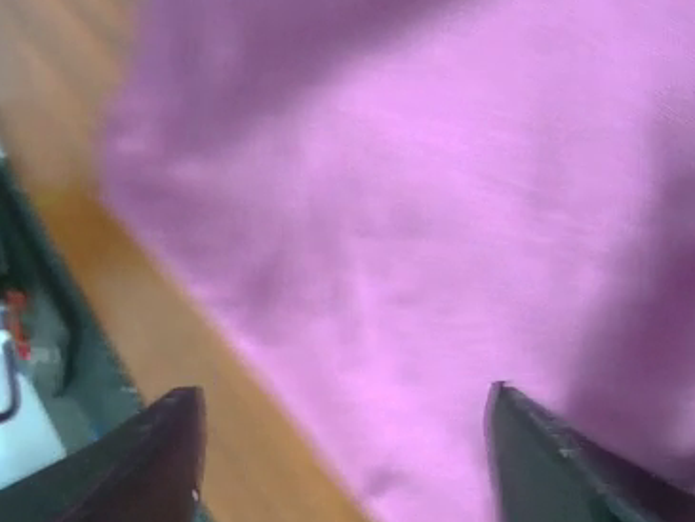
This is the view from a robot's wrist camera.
Question: The napkin seen at [526, 128] is how far from the camera?
Answer: 15.4 centimetres

Question: Between pixel [465, 290] and pixel [138, 450], which is at greater depth?
Answer: Pixel [465, 290]

Question: What's the depth to pixel [88, 361]?
Answer: 41.0 centimetres

